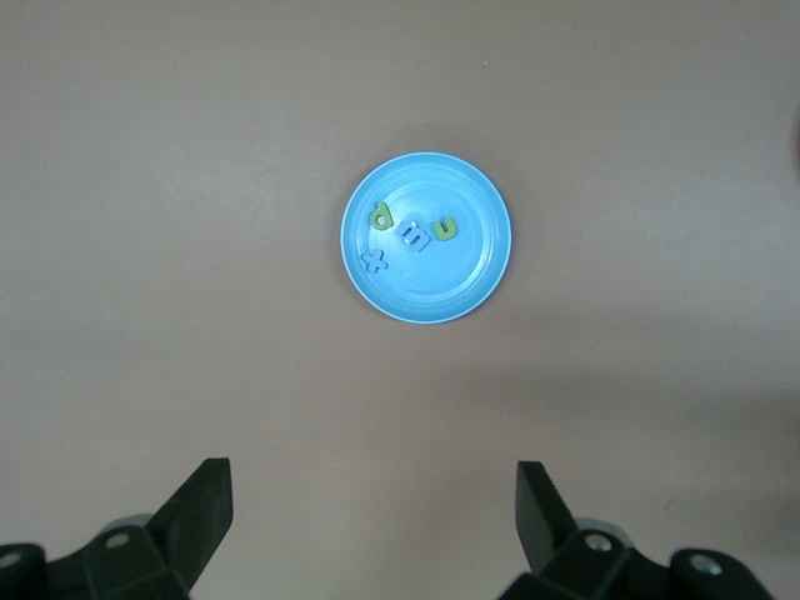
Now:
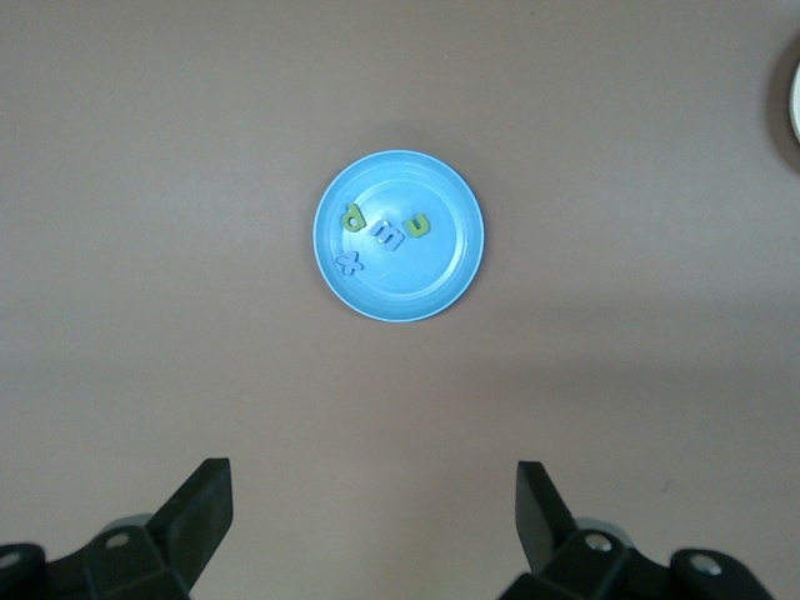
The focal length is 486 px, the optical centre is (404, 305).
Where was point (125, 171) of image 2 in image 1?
[154, 152]
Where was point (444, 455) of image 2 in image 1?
[453, 459]
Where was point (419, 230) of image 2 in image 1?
[446, 233]
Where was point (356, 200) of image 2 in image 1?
[386, 199]
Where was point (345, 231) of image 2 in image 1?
[372, 229]
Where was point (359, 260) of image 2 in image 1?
[384, 259]
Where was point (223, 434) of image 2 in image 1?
[232, 423]
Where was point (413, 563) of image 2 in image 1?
[413, 564]
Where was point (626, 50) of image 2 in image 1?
[665, 71]
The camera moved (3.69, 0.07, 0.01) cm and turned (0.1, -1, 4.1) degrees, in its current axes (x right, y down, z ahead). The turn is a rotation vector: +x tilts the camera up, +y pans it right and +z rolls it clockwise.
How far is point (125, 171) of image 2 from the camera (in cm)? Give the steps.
Match in image 1: (154, 152)
Lens distortion: small
Without the rotation = (154, 152) rotated by (-0.1, 1, -4.1) degrees = (155, 172)
Disparity in x = 155 - 125 = 30 px
Pixels from centre = 155 - 404 = -249 px
Depth = (focal length * move right - pixels from centre * move ahead) / disparity = (486 * 3.69 - (-249) * 0.01) / 30 = (1793.34 - (-2.49)) / 30 = 1795.83 / 30 = 59.9 cm
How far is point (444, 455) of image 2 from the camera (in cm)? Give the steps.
Match in image 1: (453, 459)
Lens distortion: small
Without the rotation = (453, 459) rotated by (-0.1, 1, -4.1) degrees = (473, 456)
Disparity in x = 473 - 444 = 29 px
Pixels from centre = 473 - 404 = 69 px
Depth = (focal length * move right - pixels from centre * move ahead) / disparity = (486 * 3.69 - 69 * 0.01) / 29 = (1793.34 - 0.69) / 29 = 1792.65 / 29 = 61.8 cm
